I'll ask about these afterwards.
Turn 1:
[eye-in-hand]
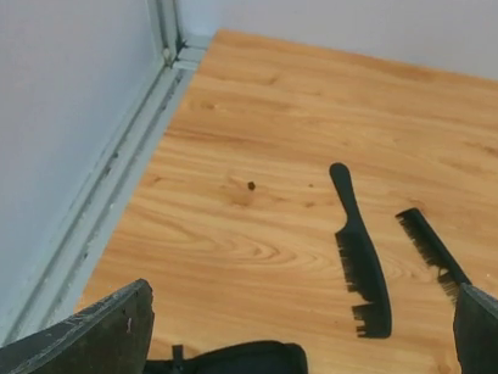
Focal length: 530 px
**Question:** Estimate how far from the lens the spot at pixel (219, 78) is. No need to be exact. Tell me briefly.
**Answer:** The depth is 665 mm.

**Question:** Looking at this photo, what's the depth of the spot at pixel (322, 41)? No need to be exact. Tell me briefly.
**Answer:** 701 mm from the camera.

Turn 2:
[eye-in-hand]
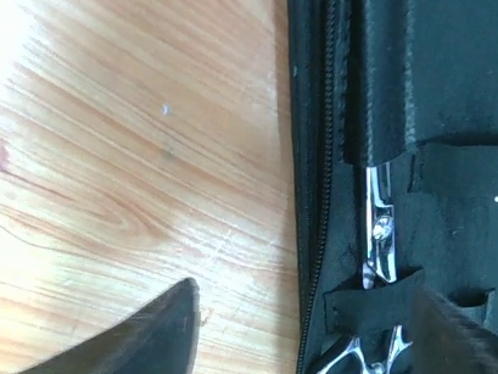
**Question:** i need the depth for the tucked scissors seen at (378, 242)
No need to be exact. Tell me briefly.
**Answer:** The tucked scissors seen at (378, 242) sit about 175 mm away.

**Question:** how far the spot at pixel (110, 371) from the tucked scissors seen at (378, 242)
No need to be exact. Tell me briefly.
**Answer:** They're about 112 mm apart.

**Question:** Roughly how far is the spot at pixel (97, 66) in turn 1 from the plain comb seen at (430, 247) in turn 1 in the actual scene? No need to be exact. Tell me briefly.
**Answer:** I get 392 mm.

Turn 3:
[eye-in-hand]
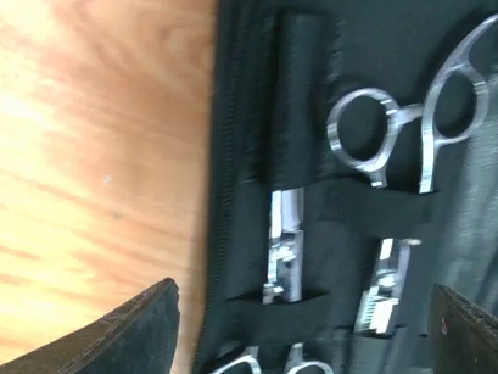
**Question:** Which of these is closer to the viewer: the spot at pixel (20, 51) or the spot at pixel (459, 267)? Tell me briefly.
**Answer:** the spot at pixel (20, 51)

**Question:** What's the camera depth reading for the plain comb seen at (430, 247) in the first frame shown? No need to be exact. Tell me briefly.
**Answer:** It's about 496 mm away.

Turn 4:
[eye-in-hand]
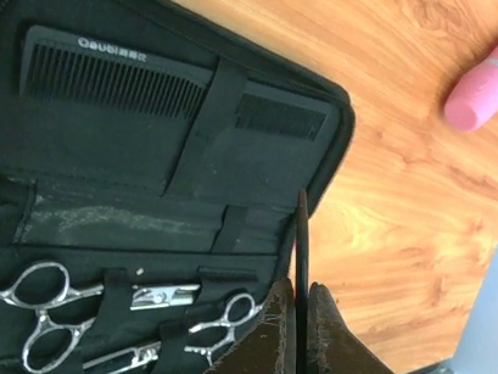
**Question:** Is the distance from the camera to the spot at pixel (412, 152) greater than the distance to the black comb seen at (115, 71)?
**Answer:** yes

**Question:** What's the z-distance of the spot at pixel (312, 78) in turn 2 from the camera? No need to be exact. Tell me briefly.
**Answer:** Somewhere near 157 mm.

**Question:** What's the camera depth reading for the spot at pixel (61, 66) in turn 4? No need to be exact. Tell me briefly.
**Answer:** That's 221 mm.

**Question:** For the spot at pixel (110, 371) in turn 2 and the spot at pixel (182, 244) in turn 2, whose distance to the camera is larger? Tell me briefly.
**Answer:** The spot at pixel (182, 244) in turn 2 lies farther out.

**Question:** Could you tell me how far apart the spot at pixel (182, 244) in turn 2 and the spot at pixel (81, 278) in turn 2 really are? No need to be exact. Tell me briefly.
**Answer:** They're about 32 mm apart.

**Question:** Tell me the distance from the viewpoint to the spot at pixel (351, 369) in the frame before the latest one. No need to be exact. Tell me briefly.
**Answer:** I'd estimate 215 mm.

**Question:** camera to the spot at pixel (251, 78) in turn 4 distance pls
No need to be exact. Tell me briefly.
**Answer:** 283 mm or so.

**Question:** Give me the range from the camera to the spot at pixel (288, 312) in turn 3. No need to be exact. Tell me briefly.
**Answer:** 193 mm or so.

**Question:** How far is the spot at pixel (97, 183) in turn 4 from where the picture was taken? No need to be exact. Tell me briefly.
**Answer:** I'd say 254 mm.

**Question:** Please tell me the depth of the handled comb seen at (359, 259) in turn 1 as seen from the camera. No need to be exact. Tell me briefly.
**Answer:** Somewhere near 489 mm.

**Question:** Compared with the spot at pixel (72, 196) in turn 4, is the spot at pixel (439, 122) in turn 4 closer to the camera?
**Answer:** no

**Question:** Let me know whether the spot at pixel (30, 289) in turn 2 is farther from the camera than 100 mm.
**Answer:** yes

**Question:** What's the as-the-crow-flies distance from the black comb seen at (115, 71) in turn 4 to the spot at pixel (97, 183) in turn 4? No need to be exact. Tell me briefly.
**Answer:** About 53 mm apart.

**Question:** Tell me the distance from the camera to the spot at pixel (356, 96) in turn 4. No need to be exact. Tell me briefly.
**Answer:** About 386 mm from the camera.

